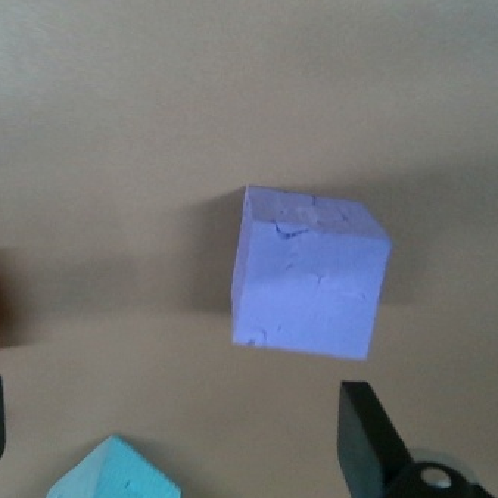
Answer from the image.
After a quarter turn counterclockwise, is the light blue block @ [112, 497] below or above the purple block @ [313, 254]? Answer: below
Which way, right or left, would the purple block @ [313, 254] travel in the picture if someone kicked it straight away from the light blue block @ [112, 497]? Answer: right
Tearing strips off a print of this image starting at its bottom, which of the purple block @ [313, 254] or the light blue block @ [112, 497] is torn away first? Answer: the light blue block
